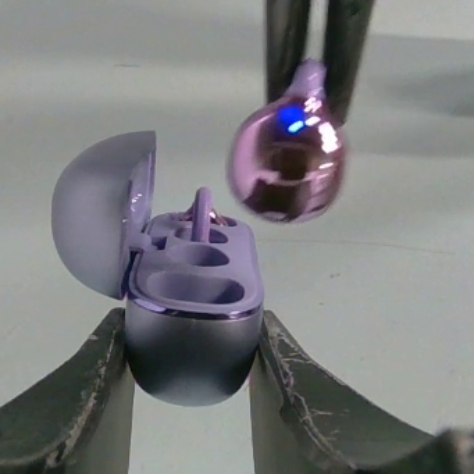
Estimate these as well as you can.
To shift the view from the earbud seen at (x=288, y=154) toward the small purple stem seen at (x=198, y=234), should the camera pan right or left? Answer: Left
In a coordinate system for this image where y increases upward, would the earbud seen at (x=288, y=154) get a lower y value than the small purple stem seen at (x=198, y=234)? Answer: No
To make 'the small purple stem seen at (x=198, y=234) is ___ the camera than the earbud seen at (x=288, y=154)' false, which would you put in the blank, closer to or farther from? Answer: Closer to
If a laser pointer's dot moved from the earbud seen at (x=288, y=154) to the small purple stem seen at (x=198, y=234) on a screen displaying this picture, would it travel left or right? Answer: Left
